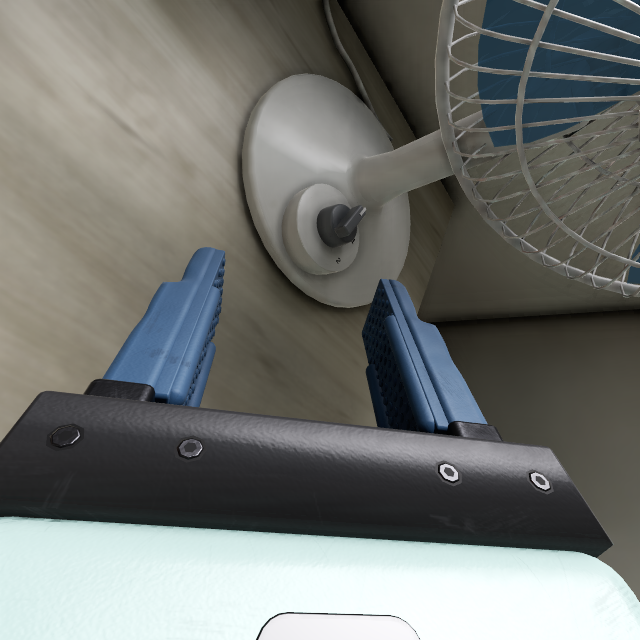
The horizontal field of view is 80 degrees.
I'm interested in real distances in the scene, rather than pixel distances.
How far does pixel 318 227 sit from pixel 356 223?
29mm

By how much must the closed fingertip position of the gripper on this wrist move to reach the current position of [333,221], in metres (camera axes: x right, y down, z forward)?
(0.019, -0.063, 0.126)

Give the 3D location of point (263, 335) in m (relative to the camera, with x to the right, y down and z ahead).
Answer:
(-0.044, 0.012, 0.292)

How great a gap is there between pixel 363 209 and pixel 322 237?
37 millimetres

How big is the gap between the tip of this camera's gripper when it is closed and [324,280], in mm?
166

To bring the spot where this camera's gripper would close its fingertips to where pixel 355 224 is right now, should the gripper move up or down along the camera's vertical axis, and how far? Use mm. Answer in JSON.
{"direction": "up", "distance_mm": 60}

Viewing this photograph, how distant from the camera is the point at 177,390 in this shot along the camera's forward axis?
0.267 feet

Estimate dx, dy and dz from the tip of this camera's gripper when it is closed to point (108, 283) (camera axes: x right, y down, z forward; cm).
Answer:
(-11.4, -1.1, 6.7)

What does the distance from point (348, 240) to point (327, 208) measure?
0.094ft

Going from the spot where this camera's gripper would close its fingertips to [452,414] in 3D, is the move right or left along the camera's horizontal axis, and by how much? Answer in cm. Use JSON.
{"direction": "right", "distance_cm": 4.1}

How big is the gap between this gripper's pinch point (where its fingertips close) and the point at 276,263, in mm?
154

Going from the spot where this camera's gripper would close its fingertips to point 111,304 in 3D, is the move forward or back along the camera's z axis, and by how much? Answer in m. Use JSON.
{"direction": "forward", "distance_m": 0.068}

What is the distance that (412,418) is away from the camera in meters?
0.101

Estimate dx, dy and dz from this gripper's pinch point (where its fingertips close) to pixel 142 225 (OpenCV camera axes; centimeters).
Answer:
(-10.2, -4.9, 8.3)

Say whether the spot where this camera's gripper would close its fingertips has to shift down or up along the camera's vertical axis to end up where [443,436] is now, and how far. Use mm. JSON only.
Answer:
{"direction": "down", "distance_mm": 32}

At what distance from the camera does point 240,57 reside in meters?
0.294

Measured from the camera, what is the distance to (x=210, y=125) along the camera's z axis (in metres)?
0.273

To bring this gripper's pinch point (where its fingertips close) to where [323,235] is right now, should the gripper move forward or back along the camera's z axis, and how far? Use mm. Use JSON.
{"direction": "forward", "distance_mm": 134}

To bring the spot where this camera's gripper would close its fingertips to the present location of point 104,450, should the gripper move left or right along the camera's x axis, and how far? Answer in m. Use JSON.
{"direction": "left", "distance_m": 0.023}

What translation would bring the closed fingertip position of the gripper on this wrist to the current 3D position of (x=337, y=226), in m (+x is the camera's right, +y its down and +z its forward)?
(0.021, -0.058, 0.124)
